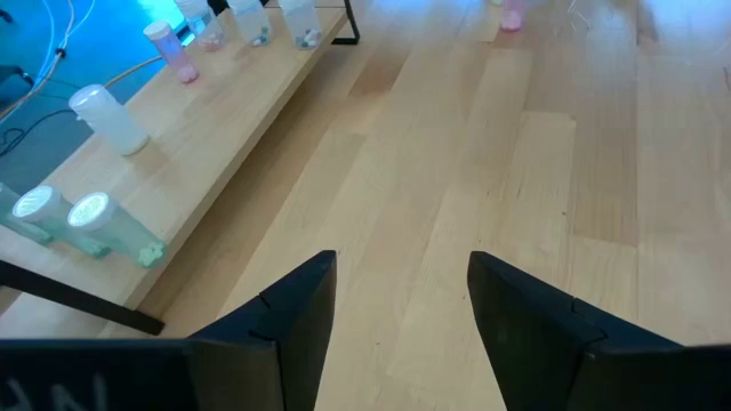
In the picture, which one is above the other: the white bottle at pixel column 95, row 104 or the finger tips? The white bottle at pixel column 95, row 104.
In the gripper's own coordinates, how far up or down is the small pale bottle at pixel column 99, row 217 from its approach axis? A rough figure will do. Down: 3 cm.
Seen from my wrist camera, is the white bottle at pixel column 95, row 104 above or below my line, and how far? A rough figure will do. Up: 3 cm.
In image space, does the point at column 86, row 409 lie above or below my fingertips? Below.
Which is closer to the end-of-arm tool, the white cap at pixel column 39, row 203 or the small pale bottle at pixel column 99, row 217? The small pale bottle.
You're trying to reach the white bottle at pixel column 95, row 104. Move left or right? Left.
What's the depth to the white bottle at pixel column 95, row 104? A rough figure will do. Approximately 33 cm.
